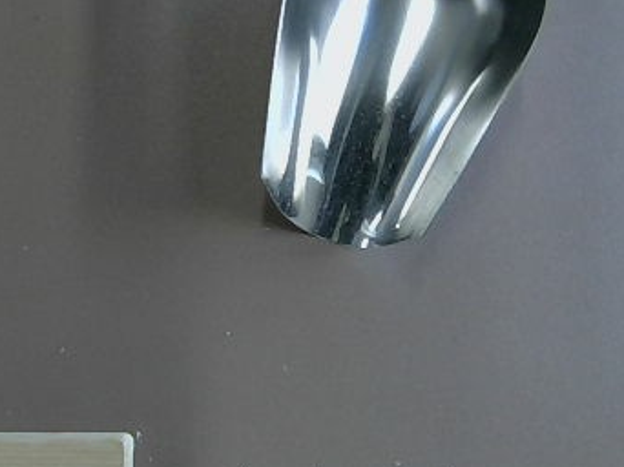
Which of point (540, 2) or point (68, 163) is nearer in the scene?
point (540, 2)

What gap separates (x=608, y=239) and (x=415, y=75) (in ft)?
0.346

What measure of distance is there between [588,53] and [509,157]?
5.5 cm

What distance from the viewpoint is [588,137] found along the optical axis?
0.355m

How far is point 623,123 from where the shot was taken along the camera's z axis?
35.6 centimetres

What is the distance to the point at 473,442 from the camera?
0.342 m

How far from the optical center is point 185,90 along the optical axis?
0.347 metres

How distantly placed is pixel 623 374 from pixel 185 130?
202 millimetres

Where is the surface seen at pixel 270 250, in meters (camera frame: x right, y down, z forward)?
(-0.017, 0.007, 0.343)

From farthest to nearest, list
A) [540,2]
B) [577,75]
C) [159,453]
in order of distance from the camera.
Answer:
[577,75] > [159,453] > [540,2]

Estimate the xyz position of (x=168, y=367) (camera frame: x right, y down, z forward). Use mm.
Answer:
(-58, 54, 337)

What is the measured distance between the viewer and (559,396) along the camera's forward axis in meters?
0.345

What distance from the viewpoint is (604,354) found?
1.140ft

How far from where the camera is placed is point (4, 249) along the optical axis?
33.7 centimetres

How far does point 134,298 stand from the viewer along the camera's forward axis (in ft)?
1.111

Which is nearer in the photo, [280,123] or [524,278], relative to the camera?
[280,123]

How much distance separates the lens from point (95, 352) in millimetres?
336

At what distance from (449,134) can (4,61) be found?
185mm

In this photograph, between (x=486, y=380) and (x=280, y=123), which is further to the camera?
(x=486, y=380)

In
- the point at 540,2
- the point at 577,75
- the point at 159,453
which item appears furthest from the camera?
the point at 577,75

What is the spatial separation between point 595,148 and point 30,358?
0.246 m

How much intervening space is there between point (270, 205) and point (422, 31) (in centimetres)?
9.1

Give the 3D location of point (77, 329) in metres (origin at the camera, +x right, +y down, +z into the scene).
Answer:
(-0.095, 0.039, 0.336)
